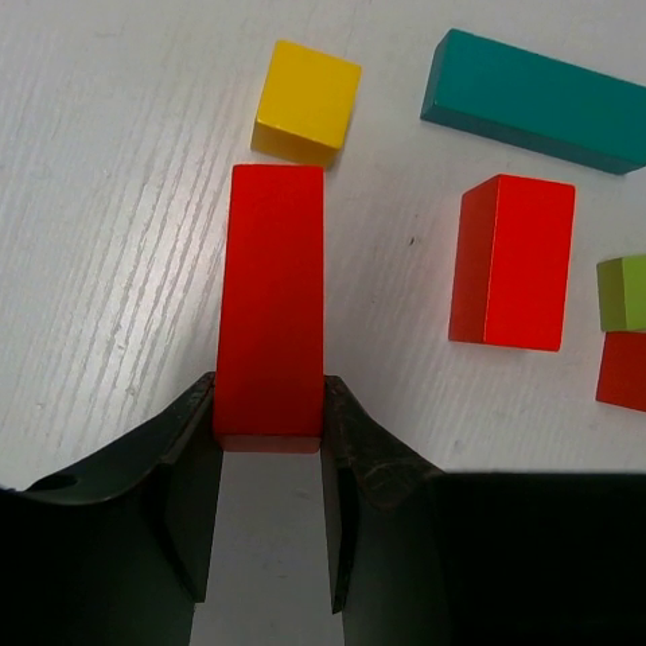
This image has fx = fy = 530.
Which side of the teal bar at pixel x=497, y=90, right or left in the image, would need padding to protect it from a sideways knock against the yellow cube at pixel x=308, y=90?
left
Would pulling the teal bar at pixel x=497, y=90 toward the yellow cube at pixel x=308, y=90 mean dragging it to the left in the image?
yes
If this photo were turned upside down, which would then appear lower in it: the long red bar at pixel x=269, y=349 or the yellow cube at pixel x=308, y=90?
the yellow cube
